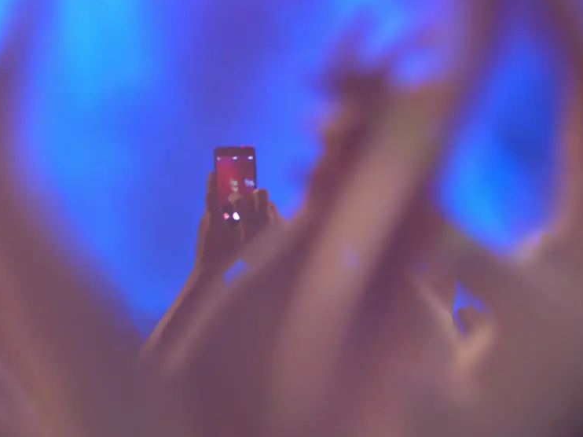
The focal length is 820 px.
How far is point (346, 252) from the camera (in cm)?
137.4
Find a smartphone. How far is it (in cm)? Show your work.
Location: (234, 176)
Edge pixels: (228, 221), (238, 146)
Apparent span = √((238 - 228)² + (221 - 146)²) = 76 px
Physical span ≈ 12.5 cm
Depth = focal length · physical span / apparent span = 820 · 12.5 / 76 = 134.9 cm
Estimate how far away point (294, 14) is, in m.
1.357
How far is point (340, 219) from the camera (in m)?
1.373
